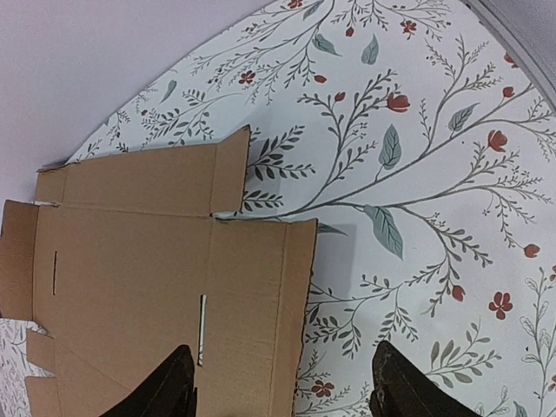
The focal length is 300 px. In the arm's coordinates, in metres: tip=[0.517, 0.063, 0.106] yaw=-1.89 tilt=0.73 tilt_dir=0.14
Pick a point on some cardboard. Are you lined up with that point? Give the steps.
Cardboard: pixel (110, 264)
Going straight down, the gripper lands at: (336, 316)
Offset right in the image ≈ -0.223 m
Offset up in the image ≈ 0.033 m
Image right, in the arm's axes = (cos(yaw), sin(yaw)) = (cos(-1.89), sin(-1.89)) = (-0.314, -0.949)
Image up, in the arm's axes = (-sin(yaw), cos(yaw)) = (0.949, -0.314)
Move = offset right × image right + offset up × image up = -0.223 × (-0.314, -0.949) + 0.033 × (0.949, -0.314) = (0.101, 0.201) m
Target = tip + move = (0.517, 0.063) + (0.101, 0.201) = (0.618, 0.264) m
Length of the move = √(0.101² + 0.201²) = 0.225 m
Lined up (within 0.02 m)? 0.225 ≥ 0.02, so no
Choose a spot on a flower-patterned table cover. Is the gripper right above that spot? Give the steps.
Flower-patterned table cover: pixel (402, 132)
Going straight down, the gripper lands at: (336, 316)
Offset right in the image ≈ 0.052 m
Offset up in the image ≈ 0.116 m
Image right, in the arm's axes = (cos(yaw), sin(yaw)) = (cos(-1.89), sin(-1.89)) = (-0.314, -0.949)
Image up, in the arm's axes = (-sin(yaw), cos(yaw)) = (0.949, -0.314)
Move = offset right × image right + offset up × image up = 0.052 × (-0.314, -0.949) + 0.116 × (0.949, -0.314) = (0.094, -0.086) m
Target = tip + move = (0.517, 0.063) + (0.094, -0.086) = (0.611, -0.023) m
Length of the move = √(0.094² + (-0.086)²) = 0.127 m
Lined up (within 0.02 m)? 0.127 ≥ 0.02, so no
